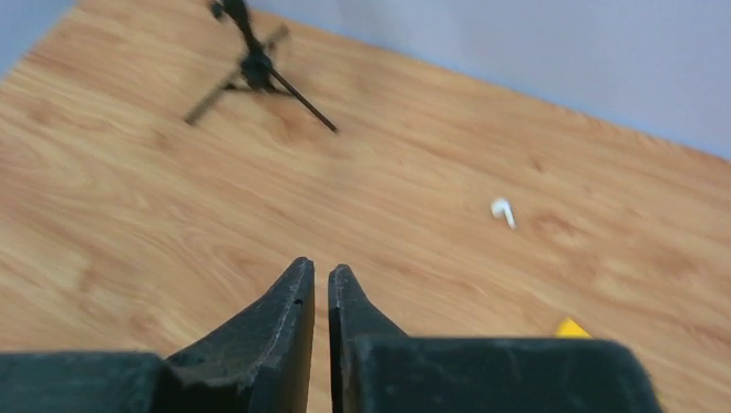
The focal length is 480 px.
depth reading for the spot at (430, 228):
505 mm
viewer distance to the spot at (510, 16):
499 mm
sensor-to-spot at (500, 19) distance:
508 mm
the spot at (524, 22)-to-spot at (268, 100) depth gap:
95 mm
camera depth of the spot at (70, 332):
471 mm
the spot at (510, 69) depth from viewpoint:
557 mm
straight-line distance the spot at (510, 16) to the spot at (524, 22):
16 mm
